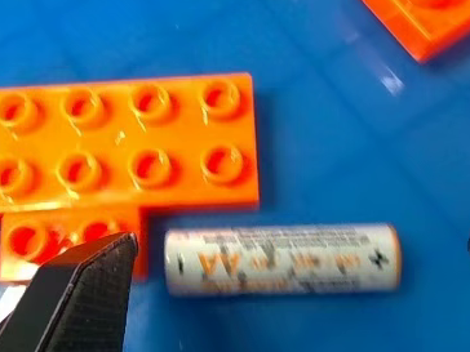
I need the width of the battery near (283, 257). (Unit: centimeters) Around 1.5 centimeters, I'd say.
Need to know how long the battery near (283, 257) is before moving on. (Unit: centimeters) Probably 5.0 centimeters.
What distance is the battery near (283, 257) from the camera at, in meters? I'd estimate 0.107 meters.
